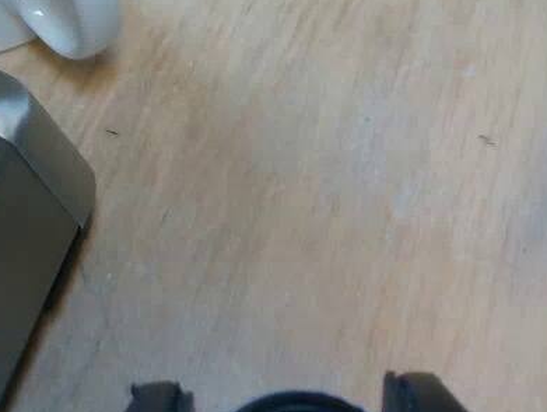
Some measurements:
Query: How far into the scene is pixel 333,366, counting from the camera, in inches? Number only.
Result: 8.4
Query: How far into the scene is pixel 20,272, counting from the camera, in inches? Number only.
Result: 8.1
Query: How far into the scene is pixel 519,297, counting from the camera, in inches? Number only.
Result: 8.8
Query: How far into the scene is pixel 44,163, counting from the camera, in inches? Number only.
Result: 8.3
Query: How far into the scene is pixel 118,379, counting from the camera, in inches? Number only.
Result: 8.4
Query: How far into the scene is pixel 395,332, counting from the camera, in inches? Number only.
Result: 8.6
